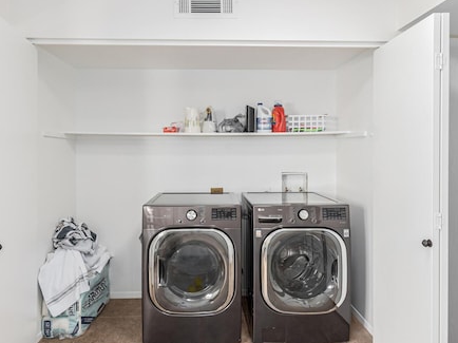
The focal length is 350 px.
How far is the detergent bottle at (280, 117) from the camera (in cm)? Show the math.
Opposite edges: (279, 102), (279, 132)
Actual size ≈ 25.7 cm
Size in pixels = 132 − 102 = 30 px
Depth = focal length × actual size / size in pixels = 350 × 25.7 / 30 = 299.8 cm
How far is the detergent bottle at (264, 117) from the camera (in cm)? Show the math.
Opposite edges: (262, 102), (262, 132)
Actual size ≈ 25.7 cm
Size in pixels = 132 − 102 = 30 px
Depth = focal length × actual size / size in pixels = 350 × 25.7 / 30 = 299.8 cm
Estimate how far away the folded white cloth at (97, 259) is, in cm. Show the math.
Opposite edges: (88, 273), (111, 253)
Actual size ≈ 24.6 cm
Size in pixels = √((111 − 88)² + (273 − 253)²) = 30 px
Depth = focal length × actual size / size in pixels = 350 × 24.6 / 30 = 287.0 cm
